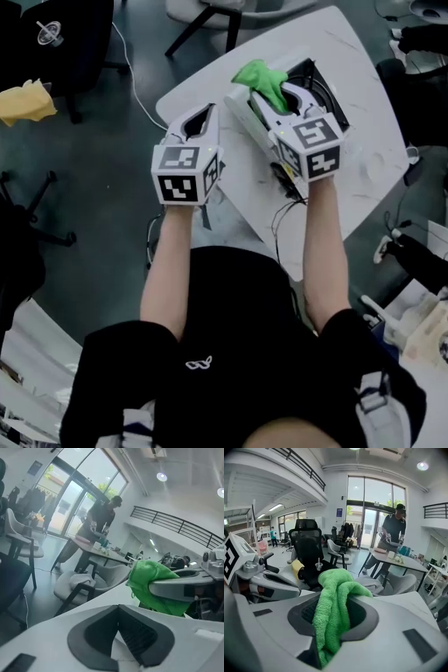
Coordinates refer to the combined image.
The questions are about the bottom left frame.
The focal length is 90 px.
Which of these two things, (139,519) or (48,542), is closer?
(48,542)

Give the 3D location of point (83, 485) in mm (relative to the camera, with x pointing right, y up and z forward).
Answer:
(-1198, 3031, 2876)

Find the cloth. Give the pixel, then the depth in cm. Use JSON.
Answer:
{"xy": [149, 571], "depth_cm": 14.4}

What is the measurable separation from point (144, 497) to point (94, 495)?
3.219 metres

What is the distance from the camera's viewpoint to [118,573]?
2.660 ft

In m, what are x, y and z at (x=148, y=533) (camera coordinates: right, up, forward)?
(2.131, 1.583, 4.781)

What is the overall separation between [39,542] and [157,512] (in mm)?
5291

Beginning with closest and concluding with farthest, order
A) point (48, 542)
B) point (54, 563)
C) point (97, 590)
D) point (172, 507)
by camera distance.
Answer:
1. point (97, 590)
2. point (54, 563)
3. point (48, 542)
4. point (172, 507)

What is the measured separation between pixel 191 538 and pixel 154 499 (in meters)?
2.987

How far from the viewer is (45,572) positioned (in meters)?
1.307

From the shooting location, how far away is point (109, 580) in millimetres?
876

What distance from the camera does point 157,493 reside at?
4.074 meters

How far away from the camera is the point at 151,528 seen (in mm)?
4164

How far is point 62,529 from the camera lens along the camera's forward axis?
3.346 m

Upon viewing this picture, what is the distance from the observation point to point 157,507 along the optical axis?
4.060 m

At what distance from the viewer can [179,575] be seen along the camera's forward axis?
0.154 meters

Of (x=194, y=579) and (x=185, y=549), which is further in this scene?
(x=185, y=549)

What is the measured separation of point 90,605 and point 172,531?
15.402ft
